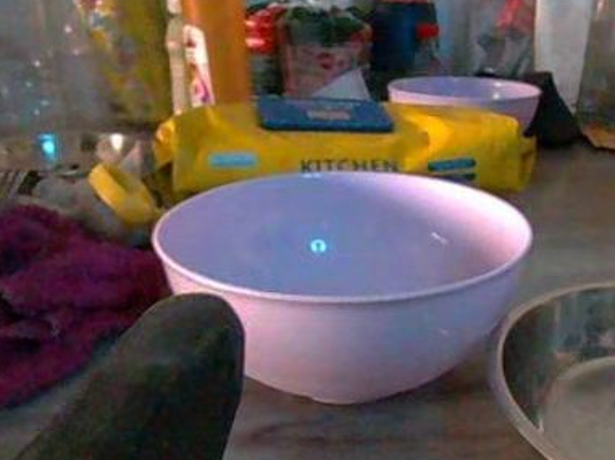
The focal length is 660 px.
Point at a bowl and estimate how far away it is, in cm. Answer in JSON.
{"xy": [341, 275], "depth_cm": 29.5}
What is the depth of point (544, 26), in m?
0.646
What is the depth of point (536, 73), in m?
0.644
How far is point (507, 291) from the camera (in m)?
0.230
